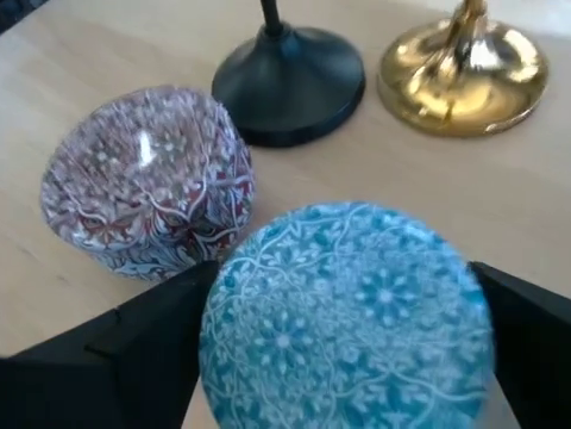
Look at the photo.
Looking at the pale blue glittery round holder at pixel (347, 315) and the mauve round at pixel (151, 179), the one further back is the mauve round.
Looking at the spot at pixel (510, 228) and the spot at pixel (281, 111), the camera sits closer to the spot at pixel (510, 228).
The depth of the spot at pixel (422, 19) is 18 centimetres.
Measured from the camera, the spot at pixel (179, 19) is 22 centimetres away.
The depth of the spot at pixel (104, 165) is 12 centimetres.
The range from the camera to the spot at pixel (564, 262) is 11 centimetres.
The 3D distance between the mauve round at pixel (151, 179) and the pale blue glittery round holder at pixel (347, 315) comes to 7 centimetres.
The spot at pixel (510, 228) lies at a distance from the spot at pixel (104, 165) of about 13 centimetres.
